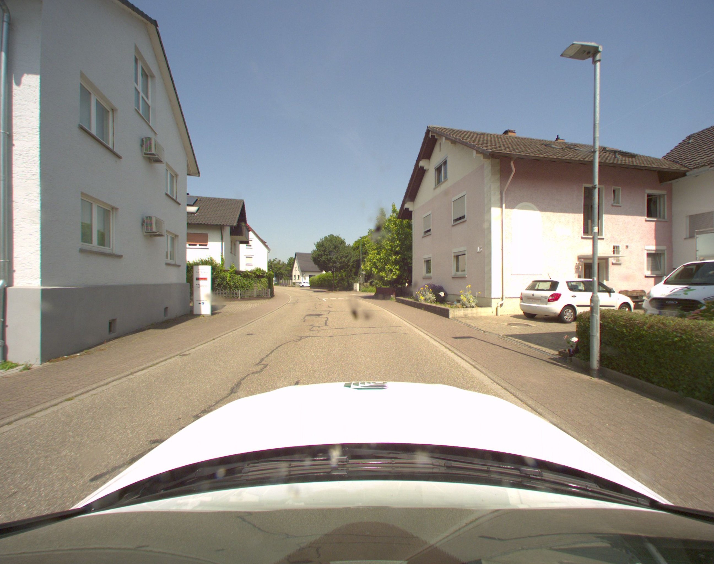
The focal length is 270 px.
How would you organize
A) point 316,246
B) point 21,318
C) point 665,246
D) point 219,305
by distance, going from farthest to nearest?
point 316,246 > point 219,305 > point 665,246 > point 21,318

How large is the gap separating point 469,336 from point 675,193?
14.3 meters

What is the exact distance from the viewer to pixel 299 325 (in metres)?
9.91

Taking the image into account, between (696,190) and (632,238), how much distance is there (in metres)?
3.27

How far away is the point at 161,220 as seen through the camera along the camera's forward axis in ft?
34.0

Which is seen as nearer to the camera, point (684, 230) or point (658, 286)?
point (658, 286)

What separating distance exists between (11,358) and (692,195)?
2308 centimetres

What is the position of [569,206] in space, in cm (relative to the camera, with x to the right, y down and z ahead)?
(904, -318, 1165)

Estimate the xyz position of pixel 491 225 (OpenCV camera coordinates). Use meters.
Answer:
(5.30, -2.23, 10.93)

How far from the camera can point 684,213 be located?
12.4 meters

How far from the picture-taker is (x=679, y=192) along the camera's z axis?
1252 cm

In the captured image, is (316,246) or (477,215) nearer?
(477,215)

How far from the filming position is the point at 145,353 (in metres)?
5.89

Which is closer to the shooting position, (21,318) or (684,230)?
(21,318)

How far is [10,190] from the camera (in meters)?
4.91

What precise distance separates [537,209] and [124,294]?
594 inches

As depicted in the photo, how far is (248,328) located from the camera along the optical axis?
30.5 ft

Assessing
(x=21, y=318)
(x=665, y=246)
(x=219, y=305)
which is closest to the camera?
(x=21, y=318)

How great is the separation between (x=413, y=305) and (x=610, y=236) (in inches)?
374

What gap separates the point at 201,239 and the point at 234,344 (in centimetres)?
2085

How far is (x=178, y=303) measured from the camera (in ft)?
38.4

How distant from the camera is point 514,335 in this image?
7.18m

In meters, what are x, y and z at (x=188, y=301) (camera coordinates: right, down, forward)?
(-8.47, 0.99, 13.02)
